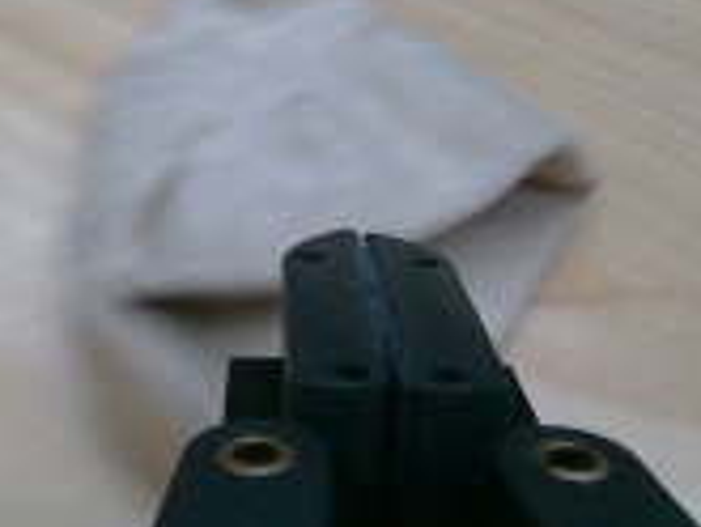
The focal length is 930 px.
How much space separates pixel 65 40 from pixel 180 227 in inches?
2.81

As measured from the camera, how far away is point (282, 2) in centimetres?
16.8

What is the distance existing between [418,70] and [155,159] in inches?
1.87

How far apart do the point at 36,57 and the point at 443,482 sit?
139 mm

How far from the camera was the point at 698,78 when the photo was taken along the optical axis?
0.668 ft

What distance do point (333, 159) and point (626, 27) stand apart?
9.8 centimetres

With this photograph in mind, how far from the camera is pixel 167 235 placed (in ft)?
0.437

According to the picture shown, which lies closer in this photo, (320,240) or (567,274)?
(320,240)

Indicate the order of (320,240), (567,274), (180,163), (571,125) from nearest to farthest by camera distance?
(320,240) → (180,163) → (567,274) → (571,125)

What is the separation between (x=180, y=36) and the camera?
0.537 ft

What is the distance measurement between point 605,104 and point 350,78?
0.064m

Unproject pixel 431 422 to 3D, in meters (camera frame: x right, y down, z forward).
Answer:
(0.006, 0.013, 0.075)

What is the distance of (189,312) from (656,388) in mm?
80

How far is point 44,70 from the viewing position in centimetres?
17.8

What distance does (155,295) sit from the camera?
0.417 feet

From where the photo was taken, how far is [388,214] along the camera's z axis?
0.138 meters

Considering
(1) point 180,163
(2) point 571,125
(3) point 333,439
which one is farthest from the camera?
(2) point 571,125

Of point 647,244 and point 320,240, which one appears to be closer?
point 320,240

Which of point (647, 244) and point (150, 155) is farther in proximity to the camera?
point (647, 244)

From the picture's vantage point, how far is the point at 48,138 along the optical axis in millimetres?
168

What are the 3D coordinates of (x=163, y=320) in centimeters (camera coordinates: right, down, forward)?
(-2.7, 0.8, 13.0)

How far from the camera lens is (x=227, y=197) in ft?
0.456

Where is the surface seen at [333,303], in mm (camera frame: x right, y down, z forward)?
(-2, 4, 91)
